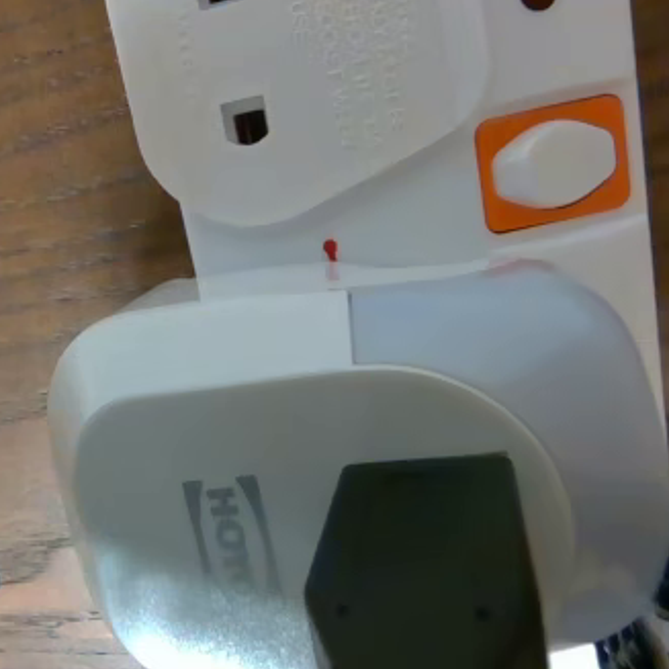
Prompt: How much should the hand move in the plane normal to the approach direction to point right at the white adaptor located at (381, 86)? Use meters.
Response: 0.019 meters right, then 0.060 meters up

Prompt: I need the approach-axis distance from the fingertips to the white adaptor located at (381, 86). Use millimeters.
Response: 18 millimeters

